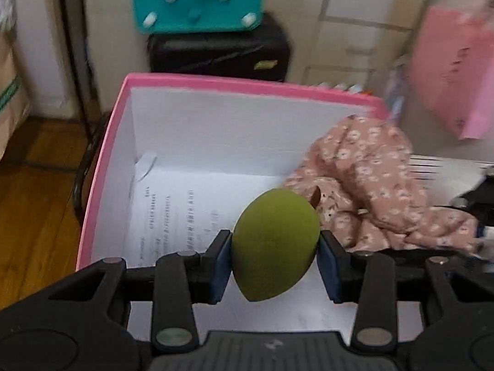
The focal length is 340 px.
the green egg-shaped sponge at (276,231) real-world length: 5.1 centimeters
breadth of the green egg-shaped sponge at (276,231): 3.6 centimeters
farther item, the green egg-shaped sponge at (276,231) vs the pink paper bag at (459,56): the pink paper bag
